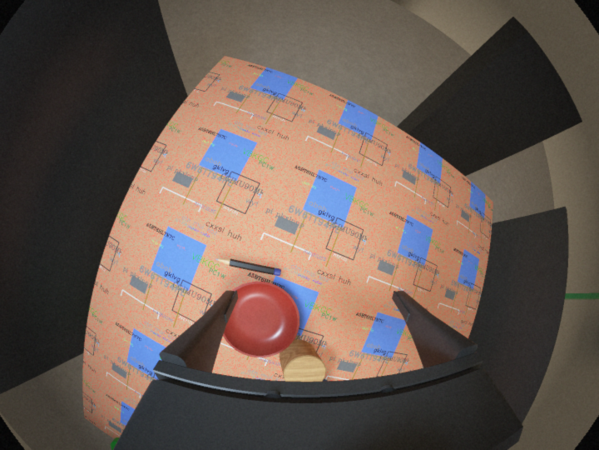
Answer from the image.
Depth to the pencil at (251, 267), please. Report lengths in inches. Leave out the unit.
11.2
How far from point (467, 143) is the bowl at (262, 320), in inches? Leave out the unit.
54.4
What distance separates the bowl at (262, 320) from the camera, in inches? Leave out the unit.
11.1
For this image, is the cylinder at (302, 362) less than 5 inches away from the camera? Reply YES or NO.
NO.
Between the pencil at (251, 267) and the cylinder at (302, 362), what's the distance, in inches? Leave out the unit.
5.5
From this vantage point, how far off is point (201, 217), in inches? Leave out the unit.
11.5
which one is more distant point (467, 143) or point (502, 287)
point (467, 143)
